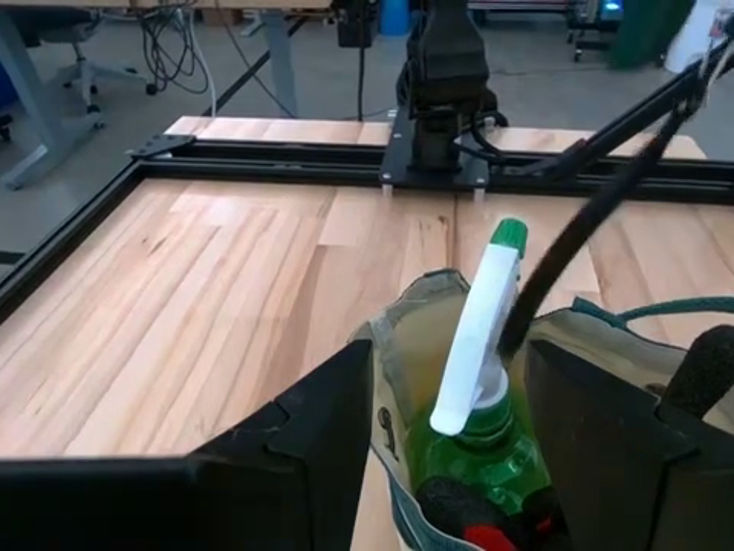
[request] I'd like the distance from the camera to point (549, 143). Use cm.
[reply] 66.0
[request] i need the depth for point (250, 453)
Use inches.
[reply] 2.4
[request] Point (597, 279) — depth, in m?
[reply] 0.456
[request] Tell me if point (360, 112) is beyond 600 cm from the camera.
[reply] No
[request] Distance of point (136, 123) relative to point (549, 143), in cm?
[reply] 279.7
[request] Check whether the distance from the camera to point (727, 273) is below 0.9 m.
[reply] Yes
